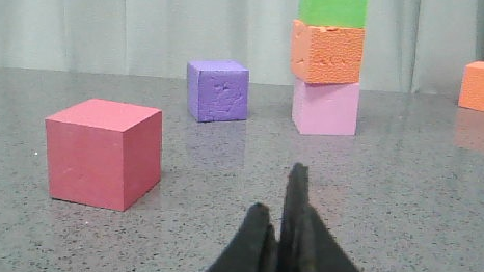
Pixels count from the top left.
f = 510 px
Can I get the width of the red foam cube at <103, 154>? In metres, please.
0.081 m.
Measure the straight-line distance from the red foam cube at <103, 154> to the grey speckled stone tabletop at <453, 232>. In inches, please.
9.9 in.
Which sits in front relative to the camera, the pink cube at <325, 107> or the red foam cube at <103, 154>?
The red foam cube.
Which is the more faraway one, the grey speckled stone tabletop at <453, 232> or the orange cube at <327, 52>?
The orange cube.
